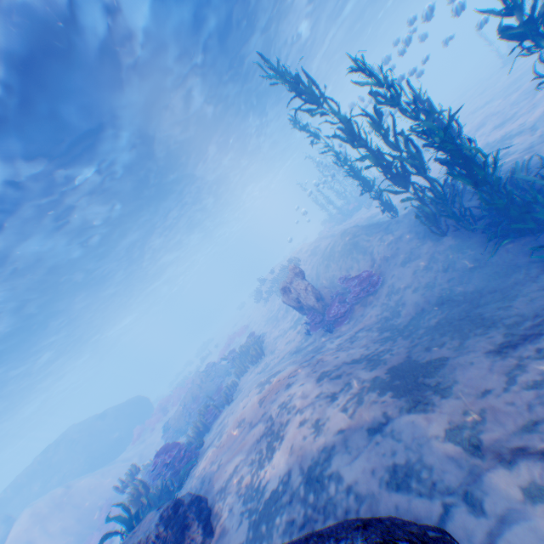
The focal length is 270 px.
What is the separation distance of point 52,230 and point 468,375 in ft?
56.3

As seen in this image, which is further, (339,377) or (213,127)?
(213,127)

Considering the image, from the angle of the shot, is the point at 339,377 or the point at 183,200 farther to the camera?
the point at 183,200

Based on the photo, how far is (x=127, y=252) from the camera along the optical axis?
2336 cm

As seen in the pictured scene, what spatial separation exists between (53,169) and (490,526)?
15038 millimetres

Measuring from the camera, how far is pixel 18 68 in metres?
7.41

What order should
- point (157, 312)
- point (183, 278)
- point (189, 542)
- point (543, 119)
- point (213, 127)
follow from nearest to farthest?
point (189, 542) → point (543, 119) → point (213, 127) → point (183, 278) → point (157, 312)

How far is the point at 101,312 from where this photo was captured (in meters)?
30.5

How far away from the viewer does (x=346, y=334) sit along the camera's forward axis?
9.66 metres

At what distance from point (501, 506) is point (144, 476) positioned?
16.6 meters

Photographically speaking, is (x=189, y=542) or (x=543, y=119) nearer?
(x=189, y=542)

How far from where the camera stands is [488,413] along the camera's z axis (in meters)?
3.40

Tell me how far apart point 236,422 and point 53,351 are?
28.8 m

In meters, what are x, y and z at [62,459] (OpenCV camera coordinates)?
(-19.88, 17.79, 25.81)

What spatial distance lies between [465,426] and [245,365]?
15.2 meters

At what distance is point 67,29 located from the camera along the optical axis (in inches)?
301

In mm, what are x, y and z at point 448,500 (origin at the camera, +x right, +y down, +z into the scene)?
(1897, 2455, 2926)

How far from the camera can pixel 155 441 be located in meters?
20.8

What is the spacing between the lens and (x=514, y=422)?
3139mm

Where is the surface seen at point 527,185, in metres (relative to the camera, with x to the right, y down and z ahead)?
(6.50, -2.20, 6.92)

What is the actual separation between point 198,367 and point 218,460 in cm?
2695

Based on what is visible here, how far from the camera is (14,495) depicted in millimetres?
25203

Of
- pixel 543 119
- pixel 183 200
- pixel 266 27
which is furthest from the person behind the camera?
pixel 183 200
